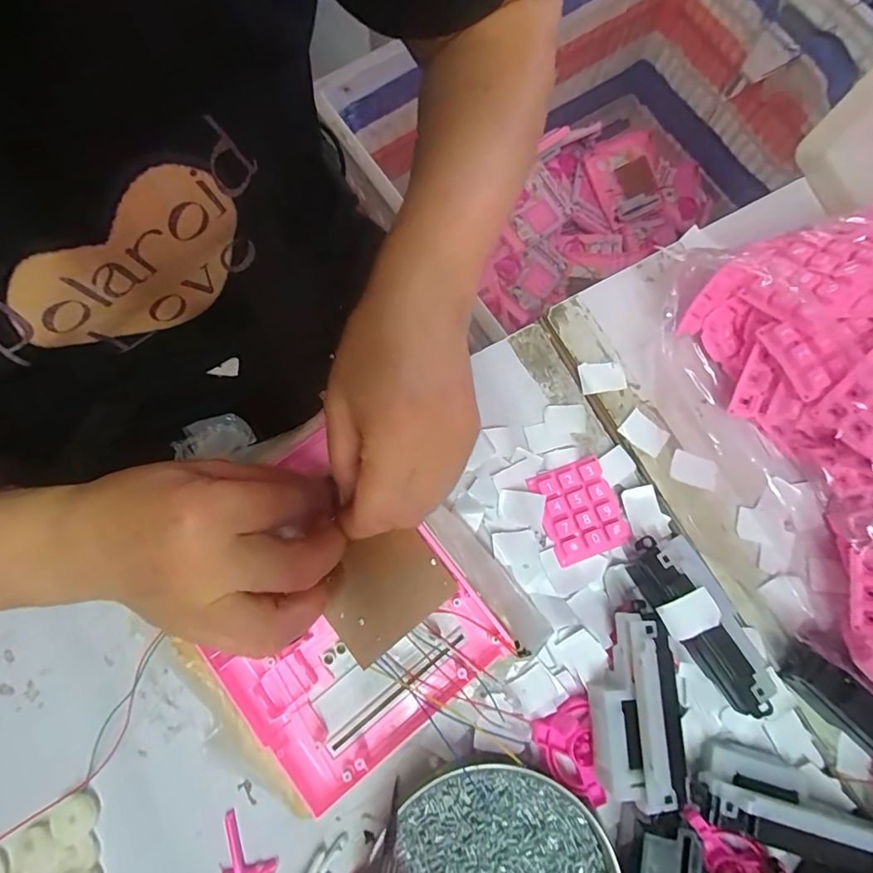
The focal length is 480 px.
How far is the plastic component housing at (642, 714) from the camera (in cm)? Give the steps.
Edge pixels: (624, 612), (645, 815)
Physical size ~ 11.3 cm
Size in pixels = sqrt((645 - 624)**2 + (815 - 612)**2) = 204 px
Distance = focal length * physical size / size in pixels = 480 * 11.3 / 204 = 26.6 cm
